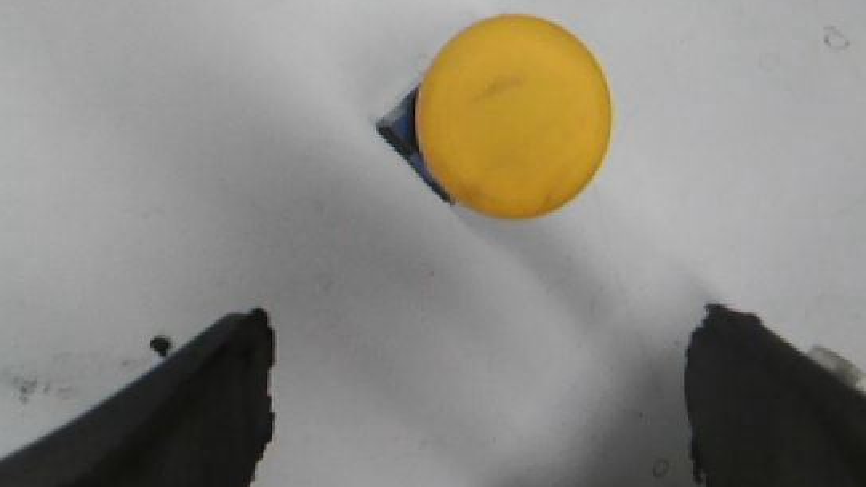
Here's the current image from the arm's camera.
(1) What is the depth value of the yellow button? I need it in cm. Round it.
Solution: 15 cm
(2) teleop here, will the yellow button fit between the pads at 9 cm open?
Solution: yes
